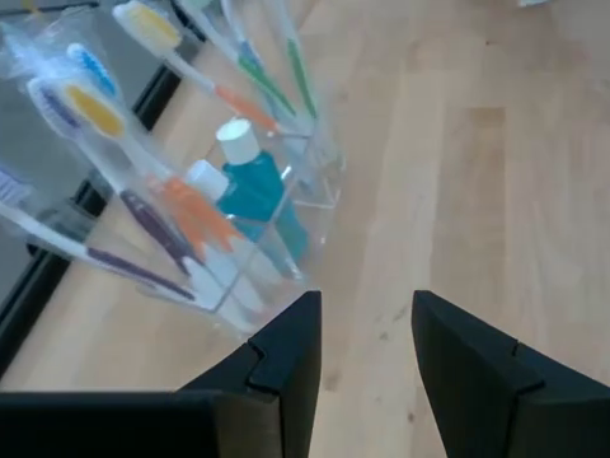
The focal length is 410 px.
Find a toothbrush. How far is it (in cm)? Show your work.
Pixel: (64, 122)
Edge pixels: (30, 81), (187, 264)
Size in pixels = sqrt((187 - 30)**2 + (264 - 81)**2) = 241 px
Actual size ~ 11.0 cm
Depth = focal length * actual size / size in pixels = 410 * 11.0 / 241 = 18.7 cm
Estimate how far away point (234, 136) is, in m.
0.25
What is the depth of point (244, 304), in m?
0.25
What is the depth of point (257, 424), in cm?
4.9
